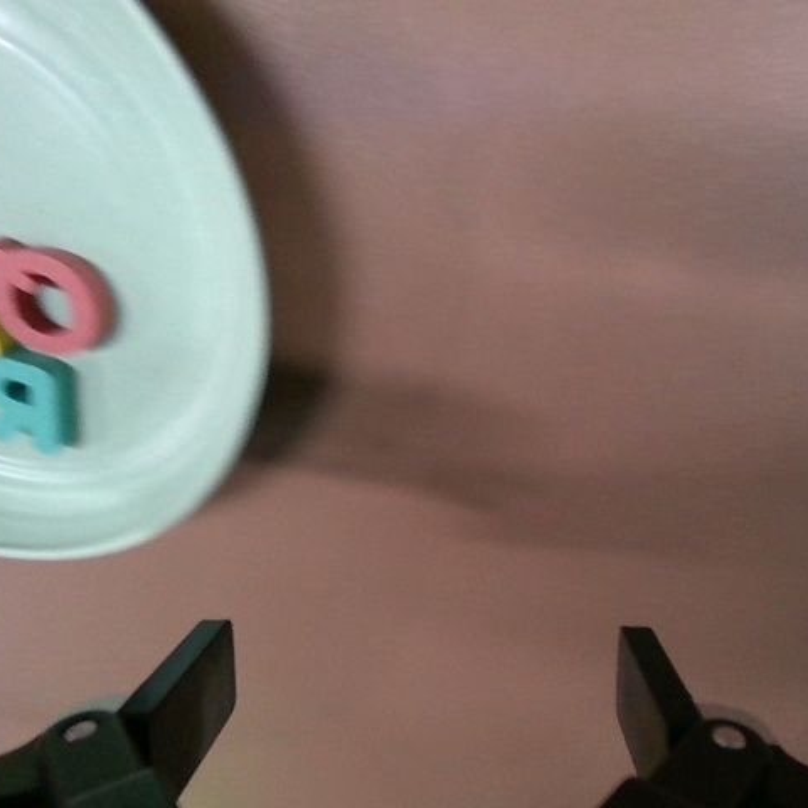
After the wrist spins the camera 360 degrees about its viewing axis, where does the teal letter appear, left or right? left
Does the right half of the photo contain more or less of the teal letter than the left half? less
